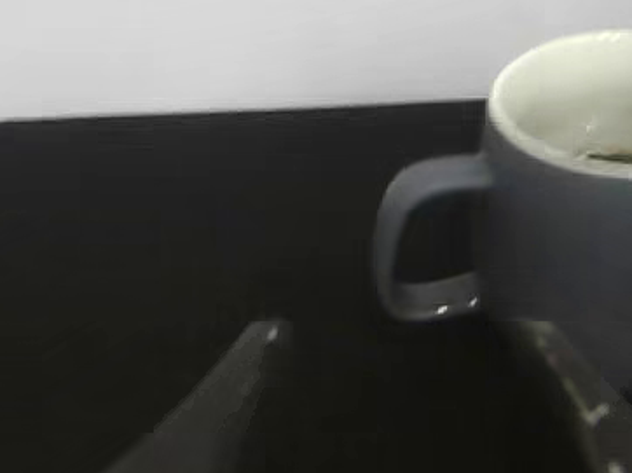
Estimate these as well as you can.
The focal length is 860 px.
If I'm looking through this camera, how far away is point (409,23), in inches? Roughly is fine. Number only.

15

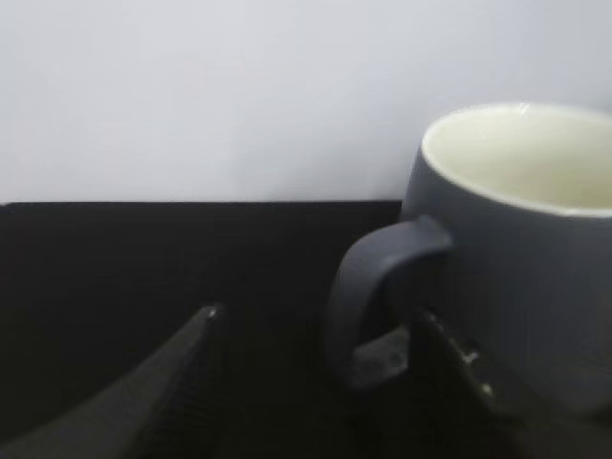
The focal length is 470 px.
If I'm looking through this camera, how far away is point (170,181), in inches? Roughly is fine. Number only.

11

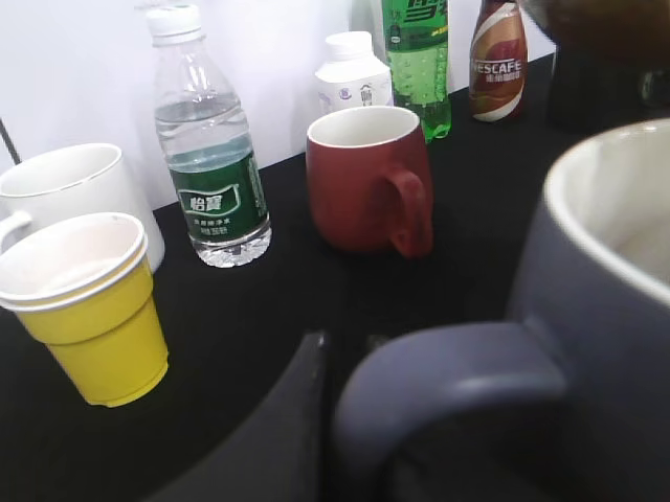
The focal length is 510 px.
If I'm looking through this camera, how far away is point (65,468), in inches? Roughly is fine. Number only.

9

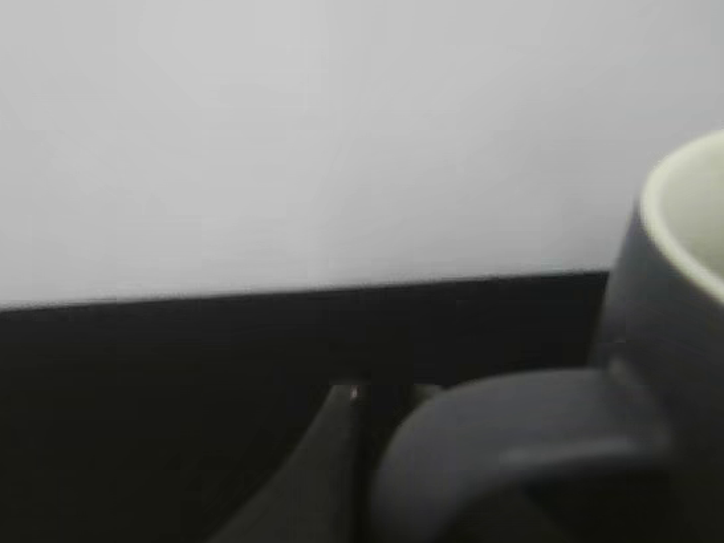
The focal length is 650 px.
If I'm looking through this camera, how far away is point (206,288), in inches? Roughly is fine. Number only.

11

